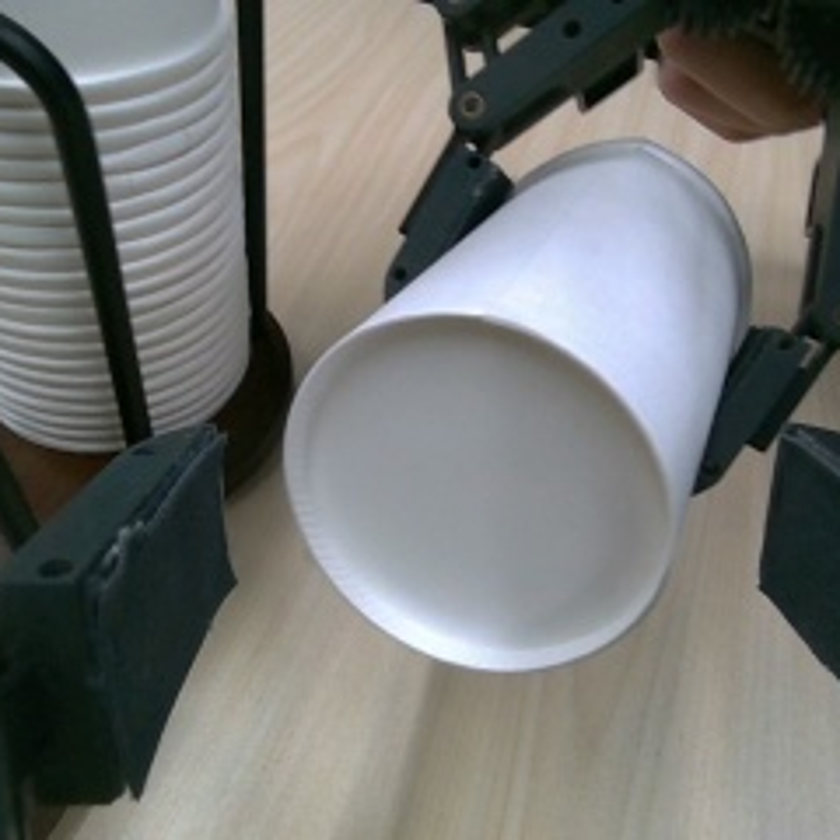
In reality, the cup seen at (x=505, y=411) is 0.047 meters wide.
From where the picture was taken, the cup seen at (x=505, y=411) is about 0.094 meters away.
